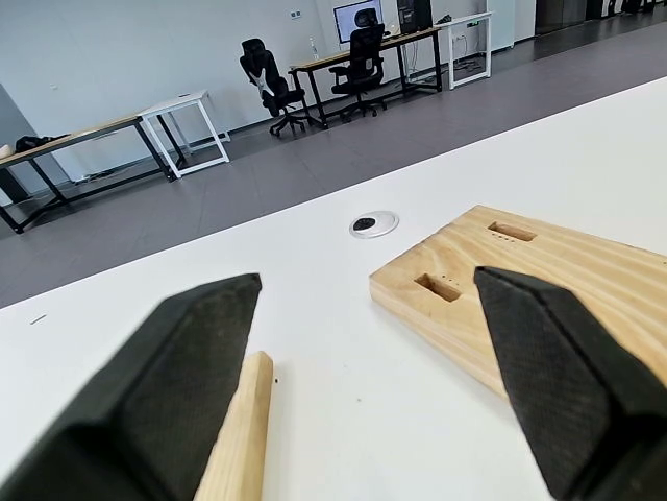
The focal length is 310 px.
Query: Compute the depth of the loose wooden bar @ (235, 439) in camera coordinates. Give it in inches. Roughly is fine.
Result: 7 inches
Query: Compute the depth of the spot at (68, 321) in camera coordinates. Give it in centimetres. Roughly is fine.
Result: 36 centimetres
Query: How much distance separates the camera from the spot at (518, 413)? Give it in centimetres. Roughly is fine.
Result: 8 centimetres
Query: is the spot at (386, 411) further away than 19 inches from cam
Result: nope
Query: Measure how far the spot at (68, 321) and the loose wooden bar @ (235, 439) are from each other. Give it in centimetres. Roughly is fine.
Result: 33 centimetres
